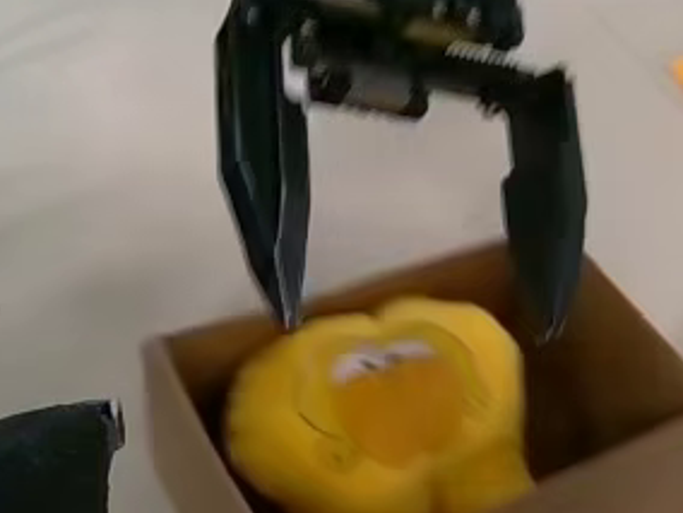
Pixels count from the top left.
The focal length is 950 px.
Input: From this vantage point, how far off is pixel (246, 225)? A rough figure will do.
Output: Roughly 24 cm from the viewpoint.
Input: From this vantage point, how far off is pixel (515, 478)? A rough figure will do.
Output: Roughly 27 cm from the viewpoint.
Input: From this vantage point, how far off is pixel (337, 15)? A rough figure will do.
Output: Roughly 25 cm from the viewpoint.
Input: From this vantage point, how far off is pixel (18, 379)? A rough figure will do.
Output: Roughly 34 cm from the viewpoint.
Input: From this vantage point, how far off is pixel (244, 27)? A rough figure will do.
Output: Roughly 24 cm from the viewpoint.
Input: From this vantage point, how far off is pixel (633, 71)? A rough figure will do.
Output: Roughly 54 cm from the viewpoint.
